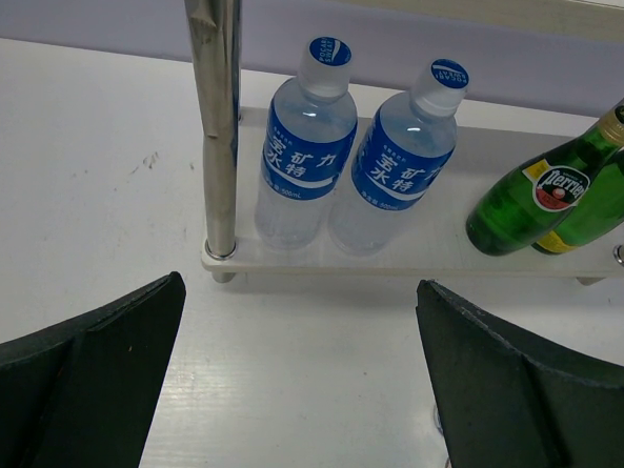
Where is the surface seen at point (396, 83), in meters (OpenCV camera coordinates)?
(0.127, -0.228, 0.623)

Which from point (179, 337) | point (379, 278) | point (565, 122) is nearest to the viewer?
point (179, 337)

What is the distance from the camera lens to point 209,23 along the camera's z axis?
0.175 m

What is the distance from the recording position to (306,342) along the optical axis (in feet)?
1.410

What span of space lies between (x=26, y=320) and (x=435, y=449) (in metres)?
0.419

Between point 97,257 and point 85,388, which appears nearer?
point 85,388

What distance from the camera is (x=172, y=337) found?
0.140 m

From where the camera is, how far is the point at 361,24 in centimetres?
53.9

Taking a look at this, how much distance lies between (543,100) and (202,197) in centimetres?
55.8

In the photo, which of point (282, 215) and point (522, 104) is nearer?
point (282, 215)

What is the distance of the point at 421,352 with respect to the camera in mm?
446

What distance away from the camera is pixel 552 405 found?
0.065m

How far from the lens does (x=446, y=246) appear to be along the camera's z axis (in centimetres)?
43.6

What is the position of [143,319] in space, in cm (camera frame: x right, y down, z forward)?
(-4.7, 2.4, 11.5)

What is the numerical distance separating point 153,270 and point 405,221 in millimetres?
274

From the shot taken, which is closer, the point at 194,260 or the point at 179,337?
the point at 179,337

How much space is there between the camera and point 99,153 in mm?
488

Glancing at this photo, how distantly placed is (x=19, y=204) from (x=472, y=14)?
1.558 feet

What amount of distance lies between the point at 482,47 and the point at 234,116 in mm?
485

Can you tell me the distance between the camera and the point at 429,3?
16.2 centimetres

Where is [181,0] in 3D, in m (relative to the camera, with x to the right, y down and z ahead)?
(-0.160, -0.287, 0.506)

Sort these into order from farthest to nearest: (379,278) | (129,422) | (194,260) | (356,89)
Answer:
(356,89) > (379,278) > (194,260) > (129,422)

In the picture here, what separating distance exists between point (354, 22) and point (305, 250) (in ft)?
1.075
